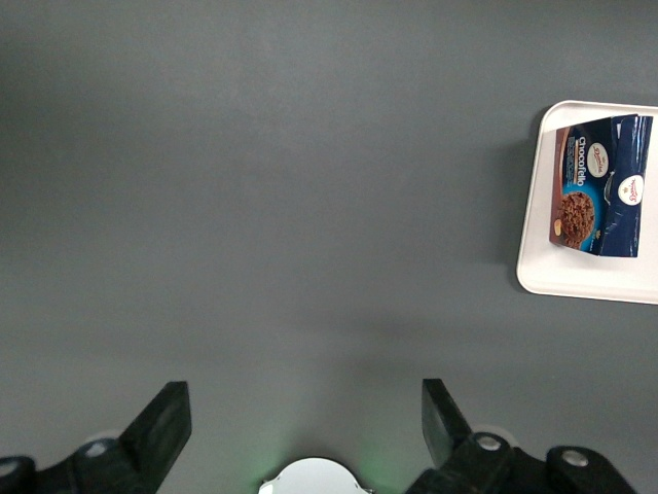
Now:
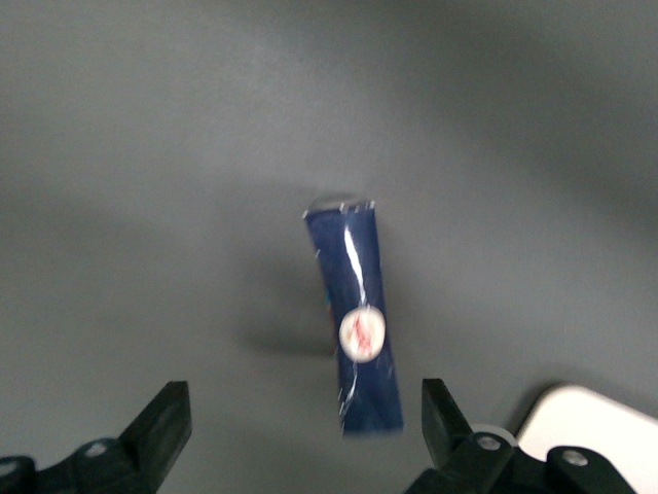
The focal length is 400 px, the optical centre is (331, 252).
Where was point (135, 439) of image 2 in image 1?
on the gripper
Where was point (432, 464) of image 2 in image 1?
on the gripper
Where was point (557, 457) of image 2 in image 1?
on the gripper
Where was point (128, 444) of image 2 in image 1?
on the gripper
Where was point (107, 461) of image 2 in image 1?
on the gripper
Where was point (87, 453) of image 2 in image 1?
on the gripper
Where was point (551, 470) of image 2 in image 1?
on the gripper
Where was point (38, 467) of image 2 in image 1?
on the gripper
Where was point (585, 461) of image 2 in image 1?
on the gripper
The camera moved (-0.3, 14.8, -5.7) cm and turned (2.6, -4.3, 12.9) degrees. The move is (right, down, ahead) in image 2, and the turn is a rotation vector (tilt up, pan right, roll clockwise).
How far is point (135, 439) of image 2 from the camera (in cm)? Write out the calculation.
Same point in image 1: it moves with the camera, so can't triangulate
Depth ~ 11.2 cm
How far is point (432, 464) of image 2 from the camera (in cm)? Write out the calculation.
Same point in image 1: it moves with the camera, so can't triangulate
Depth ~ 31.8 cm
